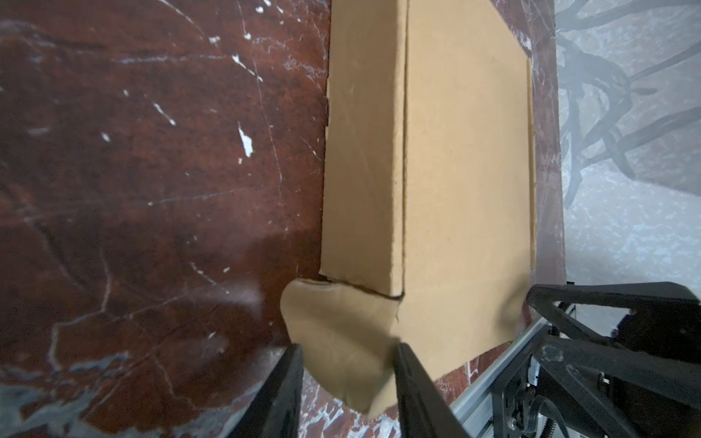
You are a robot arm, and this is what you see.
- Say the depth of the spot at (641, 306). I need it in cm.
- ~15.3 centimeters
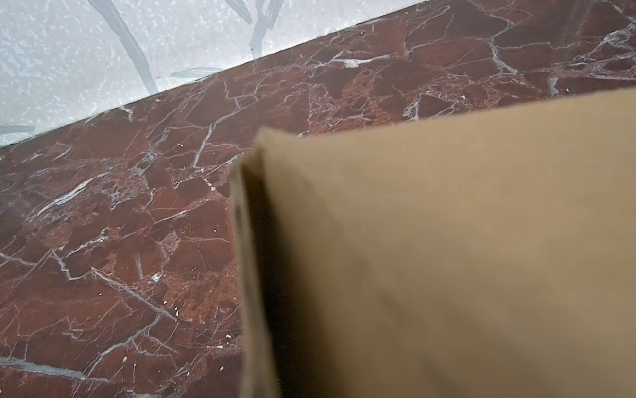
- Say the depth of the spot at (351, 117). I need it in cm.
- ~43.9 centimeters
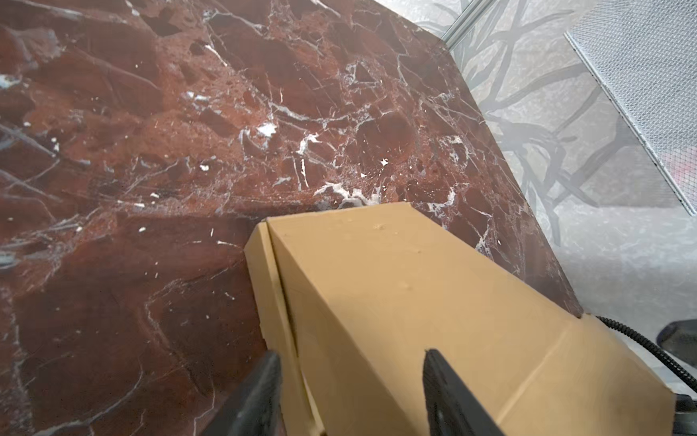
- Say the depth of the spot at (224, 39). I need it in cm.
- ~29.4 centimeters
